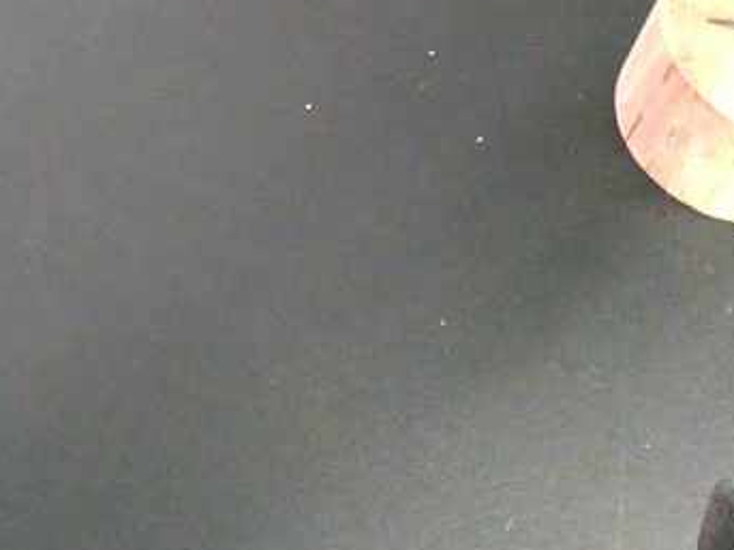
Question: Depth estimate for the point at (446, 531), please. (in m)
Answer: Around 0.264 m

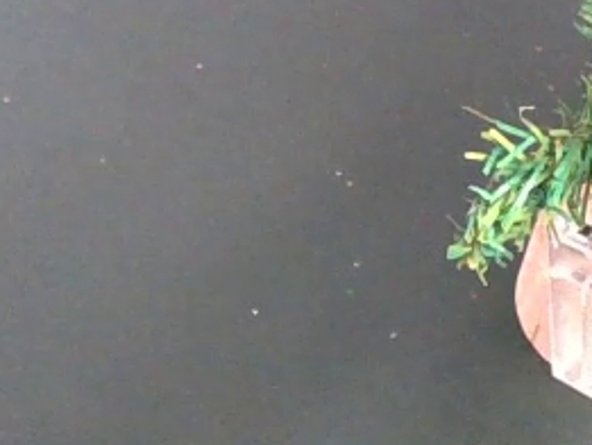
Question: Depth estimate for the point at (123, 21), please. (in m)
Answer: Around 0.559 m

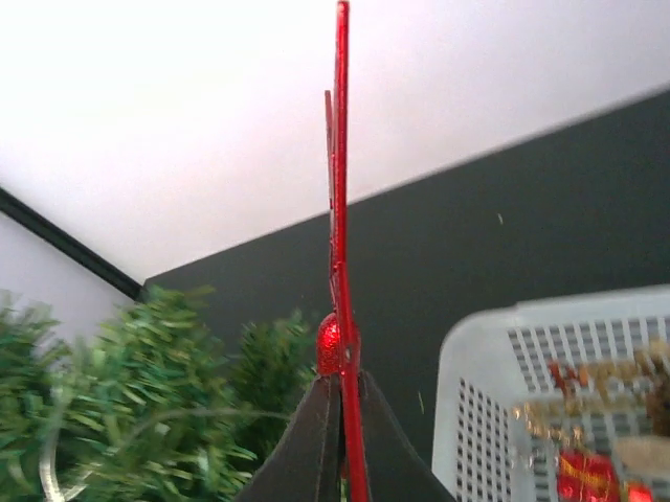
Question: Depth estimate for the point at (274, 217), please. (in m)
Answer: Around 0.773 m

